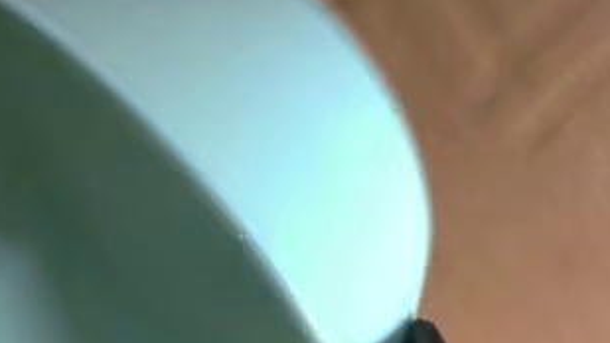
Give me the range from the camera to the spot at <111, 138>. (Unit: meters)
0.127 meters or so.
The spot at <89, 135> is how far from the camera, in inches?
Maybe 5.0 inches.
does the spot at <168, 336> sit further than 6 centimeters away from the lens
yep
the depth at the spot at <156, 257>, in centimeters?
14.1 centimeters.
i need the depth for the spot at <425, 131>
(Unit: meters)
Roughly 0.309 meters from the viewpoint.
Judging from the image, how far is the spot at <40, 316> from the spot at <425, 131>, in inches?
Close to 8.2 inches.
